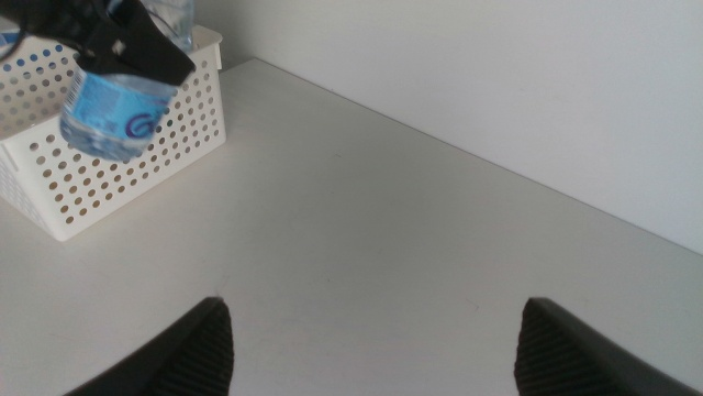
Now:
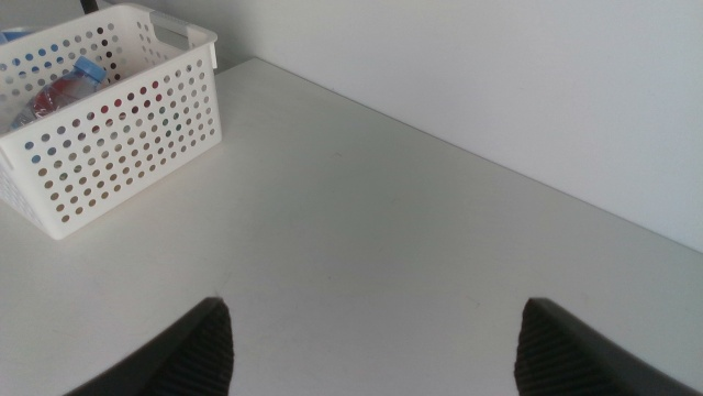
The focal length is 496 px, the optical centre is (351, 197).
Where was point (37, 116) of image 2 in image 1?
[42, 116]
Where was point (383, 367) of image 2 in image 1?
[386, 369]
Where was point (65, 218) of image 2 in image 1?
[69, 219]
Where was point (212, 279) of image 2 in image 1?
[211, 282]
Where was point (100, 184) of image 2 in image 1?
[104, 185]
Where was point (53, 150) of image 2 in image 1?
[57, 151]
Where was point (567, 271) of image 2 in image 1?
[568, 273]
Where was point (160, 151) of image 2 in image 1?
[165, 152]
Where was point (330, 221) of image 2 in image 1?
[332, 223]
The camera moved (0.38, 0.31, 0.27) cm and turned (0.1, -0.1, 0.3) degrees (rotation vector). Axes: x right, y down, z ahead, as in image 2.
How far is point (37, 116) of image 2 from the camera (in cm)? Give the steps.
In image 1: (42, 116)
Lens distortion: small
Corrected for the turn = (42, 116) rotated by (-0.1, 0.1, -0.3) degrees = (43, 119)
Shift in x = 43 - 37 = 6 px, too small to triangulate
Estimated depth ≈ 59.2 cm
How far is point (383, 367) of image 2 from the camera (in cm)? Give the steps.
In image 1: (386, 369)
Lens distortion: small
Corrected for the turn = (386, 369) rotated by (-0.1, 0.1, -0.3) degrees = (388, 370)
Shift in x = 388 - 383 = 5 px, too small to triangulate
Estimated depth ≈ 43.7 cm
